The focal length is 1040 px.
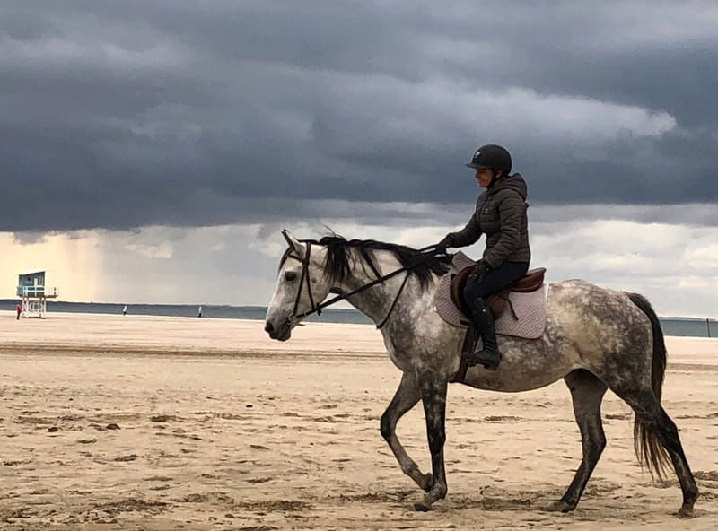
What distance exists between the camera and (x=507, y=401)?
2020cm

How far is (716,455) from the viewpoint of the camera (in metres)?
13.8

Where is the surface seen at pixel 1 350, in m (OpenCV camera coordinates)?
(-11.86, 2.81, 34.47)

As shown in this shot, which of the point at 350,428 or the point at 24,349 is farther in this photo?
the point at 24,349

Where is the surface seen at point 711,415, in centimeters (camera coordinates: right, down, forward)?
(638, 272, 1881)

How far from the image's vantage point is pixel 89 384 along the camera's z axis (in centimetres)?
2175

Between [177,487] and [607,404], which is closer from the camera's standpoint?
[177,487]

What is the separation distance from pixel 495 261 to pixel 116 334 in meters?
46.7

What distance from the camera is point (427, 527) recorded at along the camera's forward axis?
29.2 feet

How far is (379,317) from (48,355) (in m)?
23.4

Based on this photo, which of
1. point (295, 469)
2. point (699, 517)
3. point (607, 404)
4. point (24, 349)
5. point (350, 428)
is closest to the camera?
point (699, 517)

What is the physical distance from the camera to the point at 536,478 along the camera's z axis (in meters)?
11.9

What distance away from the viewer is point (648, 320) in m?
10.2

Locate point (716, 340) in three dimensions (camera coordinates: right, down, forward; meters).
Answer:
(22.95, 4.81, 66.69)

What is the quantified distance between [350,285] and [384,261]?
0.42 metres

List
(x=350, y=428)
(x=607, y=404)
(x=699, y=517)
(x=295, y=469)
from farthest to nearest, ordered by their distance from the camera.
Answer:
(x=607, y=404), (x=350, y=428), (x=295, y=469), (x=699, y=517)

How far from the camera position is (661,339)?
10352mm

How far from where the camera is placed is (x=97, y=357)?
31.2 meters

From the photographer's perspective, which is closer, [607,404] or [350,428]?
[350,428]

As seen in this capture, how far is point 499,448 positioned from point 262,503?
4921mm

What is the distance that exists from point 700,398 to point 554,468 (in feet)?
36.4

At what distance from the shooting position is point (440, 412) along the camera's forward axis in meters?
10.0

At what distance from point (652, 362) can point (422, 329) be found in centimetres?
232
